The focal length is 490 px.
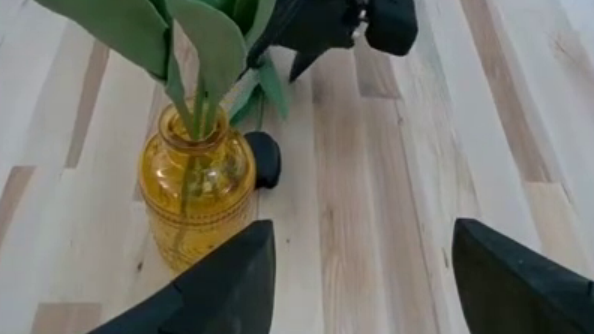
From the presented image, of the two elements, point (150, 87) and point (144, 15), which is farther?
point (150, 87)

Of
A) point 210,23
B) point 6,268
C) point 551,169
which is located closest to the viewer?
point 210,23

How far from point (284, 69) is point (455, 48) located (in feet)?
0.600

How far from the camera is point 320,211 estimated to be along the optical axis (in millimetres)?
365

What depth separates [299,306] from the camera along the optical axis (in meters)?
0.323

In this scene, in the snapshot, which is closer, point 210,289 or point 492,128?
point 210,289

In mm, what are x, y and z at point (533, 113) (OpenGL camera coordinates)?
(225, 51, -451)

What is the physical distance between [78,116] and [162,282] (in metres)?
0.158

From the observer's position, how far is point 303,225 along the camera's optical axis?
357 millimetres

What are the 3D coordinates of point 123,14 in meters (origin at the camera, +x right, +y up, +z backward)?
(-0.045, 0.040, -0.127)

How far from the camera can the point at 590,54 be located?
51.3 centimetres

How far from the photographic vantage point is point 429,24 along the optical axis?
0.509m

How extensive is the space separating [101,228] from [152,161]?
109 mm

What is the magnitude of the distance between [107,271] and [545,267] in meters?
0.298

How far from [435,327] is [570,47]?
14.58 inches

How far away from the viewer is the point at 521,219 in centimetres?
38.1

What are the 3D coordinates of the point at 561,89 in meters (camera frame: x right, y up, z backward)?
(0.266, 0.078, -0.474)

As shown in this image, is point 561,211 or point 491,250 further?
point 561,211

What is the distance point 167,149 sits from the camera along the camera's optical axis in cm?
24.8

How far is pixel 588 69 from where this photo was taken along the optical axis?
0.497 metres

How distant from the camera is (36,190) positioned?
349mm

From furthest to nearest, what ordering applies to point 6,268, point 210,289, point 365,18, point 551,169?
1. point 551,169
2. point 365,18
3. point 6,268
4. point 210,289

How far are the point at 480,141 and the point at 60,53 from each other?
373 millimetres
